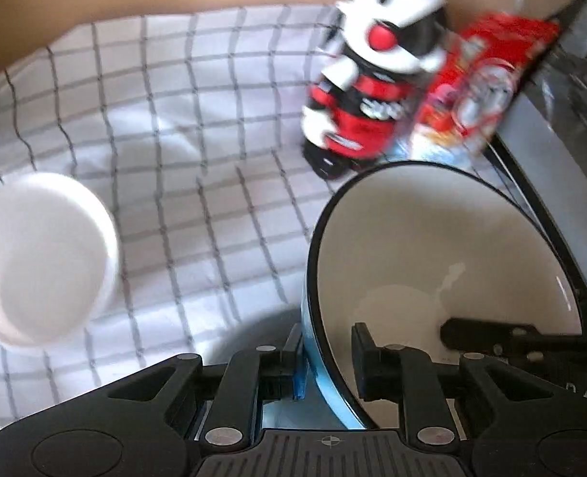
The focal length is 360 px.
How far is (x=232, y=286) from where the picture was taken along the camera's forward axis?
0.334m

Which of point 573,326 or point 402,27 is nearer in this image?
point 573,326

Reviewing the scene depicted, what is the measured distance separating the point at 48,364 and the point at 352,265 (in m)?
0.294

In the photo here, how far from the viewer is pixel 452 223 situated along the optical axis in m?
0.164

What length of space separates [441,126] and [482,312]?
0.811 feet

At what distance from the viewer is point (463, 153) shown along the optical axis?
388 millimetres

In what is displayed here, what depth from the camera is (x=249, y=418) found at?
6.7cm

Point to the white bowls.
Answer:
(37, 259)

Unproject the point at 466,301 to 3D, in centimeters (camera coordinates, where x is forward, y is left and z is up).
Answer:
(17.0, -9.0, -3.3)

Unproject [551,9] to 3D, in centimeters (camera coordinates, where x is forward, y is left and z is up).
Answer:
(35.4, -37.7, 35.4)

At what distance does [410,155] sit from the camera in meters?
0.413

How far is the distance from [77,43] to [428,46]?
1.027 feet

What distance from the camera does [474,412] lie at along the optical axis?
0.070 metres

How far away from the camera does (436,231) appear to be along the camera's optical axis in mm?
166

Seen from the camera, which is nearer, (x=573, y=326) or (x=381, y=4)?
(x=573, y=326)

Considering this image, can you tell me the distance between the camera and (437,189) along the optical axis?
15.6 centimetres

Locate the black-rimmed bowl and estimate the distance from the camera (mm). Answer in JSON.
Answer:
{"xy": [444, 259], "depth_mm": 170}

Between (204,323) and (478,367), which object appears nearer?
(478,367)

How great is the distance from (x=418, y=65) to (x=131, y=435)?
0.320 m
